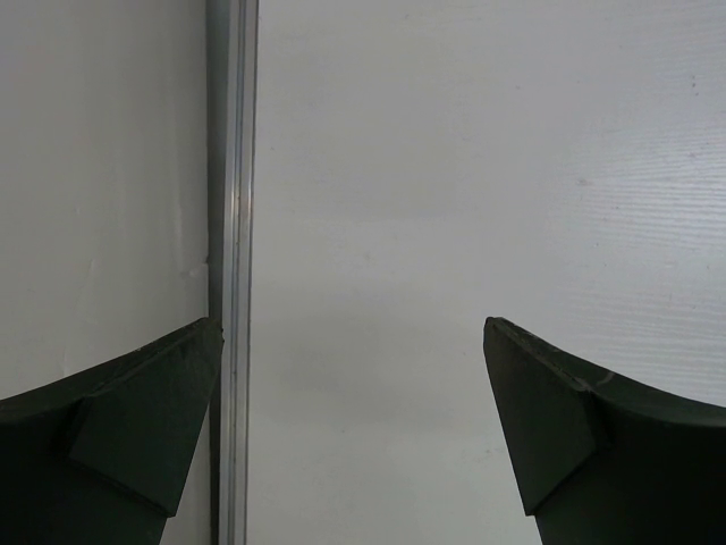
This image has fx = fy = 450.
(1) depth from camera for the spot at pixel (359,403)
I need it in centimeters. Leave out the unit.
Solution: 35
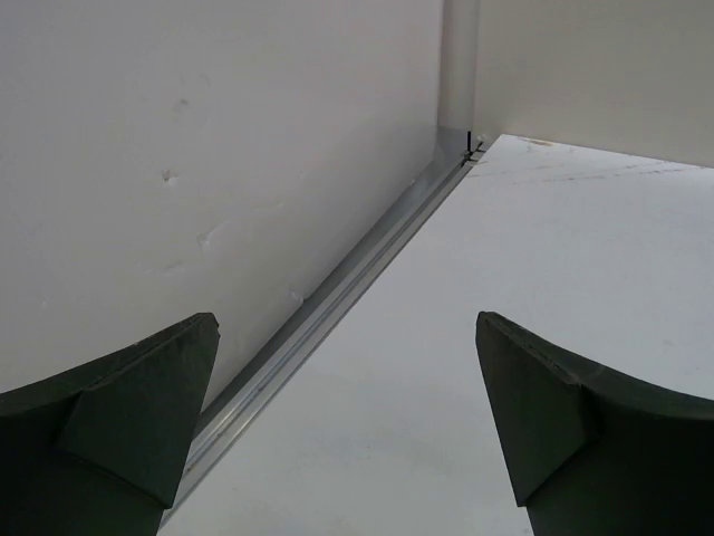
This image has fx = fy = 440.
(2) depth from camera for the spot at pixel (48,94)
I need it in centimeters. Leave out the unit.
Solution: 23
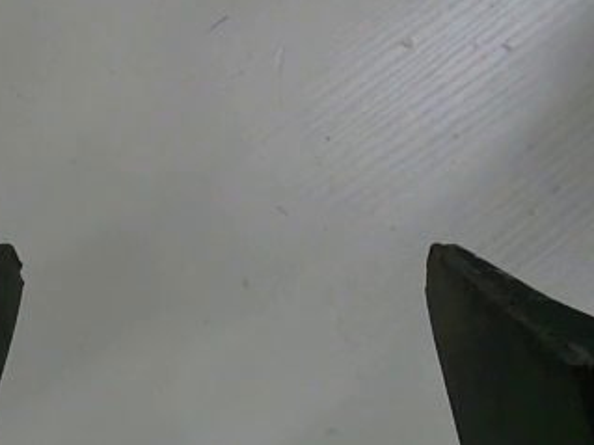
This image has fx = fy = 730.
(3) depth from camera for the spot at pixel (194,108)
I need it in centimeters. Leave out the unit.
Solution: 31
